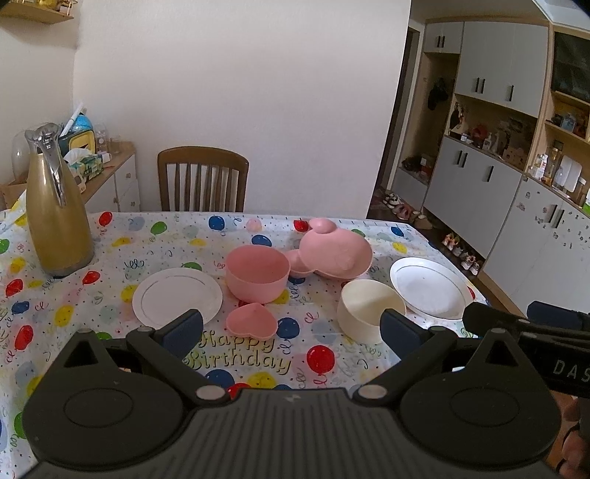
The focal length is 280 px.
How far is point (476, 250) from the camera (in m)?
2.04
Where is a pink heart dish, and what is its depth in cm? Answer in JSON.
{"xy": [252, 320], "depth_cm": 40.7}
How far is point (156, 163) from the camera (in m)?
1.18
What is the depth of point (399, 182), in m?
3.09
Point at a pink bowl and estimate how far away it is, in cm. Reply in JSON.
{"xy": [257, 273], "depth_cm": 49.8}
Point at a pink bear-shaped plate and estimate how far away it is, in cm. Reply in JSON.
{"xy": [333, 254], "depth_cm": 62.6}
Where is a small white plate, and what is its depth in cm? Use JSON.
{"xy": [177, 297], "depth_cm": 43.8}
